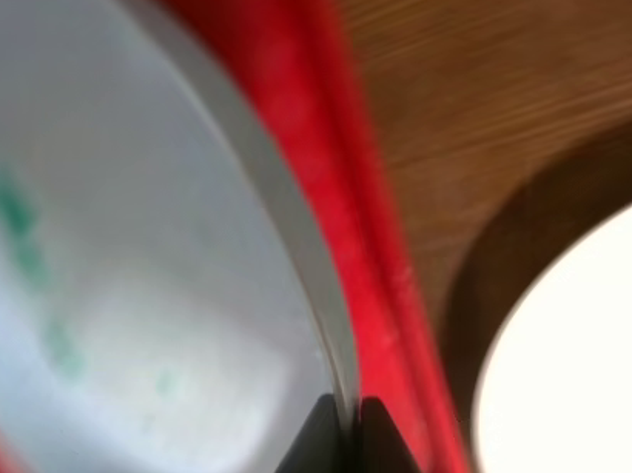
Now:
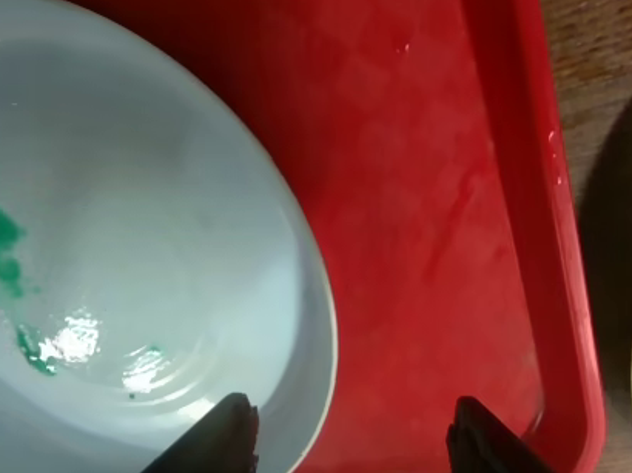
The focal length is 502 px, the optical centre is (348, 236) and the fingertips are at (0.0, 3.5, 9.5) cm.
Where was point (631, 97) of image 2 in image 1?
[473, 240]
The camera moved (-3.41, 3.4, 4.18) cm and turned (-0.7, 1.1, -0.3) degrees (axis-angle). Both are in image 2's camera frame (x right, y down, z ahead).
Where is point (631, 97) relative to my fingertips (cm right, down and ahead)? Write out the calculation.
Match in image 1: (473, 240)
Lens distortion: small
Without the rotation = (473, 240) rotated by (0.7, -1.1, 0.3) degrees = (463, 234)
Parallax in x = 463 - 631 = -168 px
Pixels from centre = 463 - 348 = 115 px
Depth = (focal length · move right - pixels from centre · move ahead) / parallax = (502 · (-3.41) - 115 · 4.18) / (-168) = (-1711.82 - 480.7) / (-168) = -2192.52 / (-168) = 13.1 cm
Right of the camera = (x - centre x) · depth / focal length = (631 - 348) · 13.1 / 502 = 7.4 cm
Down from the camera = (y - centre y) · depth / focal length = (97 - 236) · 13.1 / 502 = -3.6 cm
From the fingertips = (right, down, depth) - fingertips = (7.4, -3.6, 13.1) - (0.0, 3.5, 9.5) = (7.4, -7.1, 3.6) cm
If I closed now, would that point be between the fingertips? no
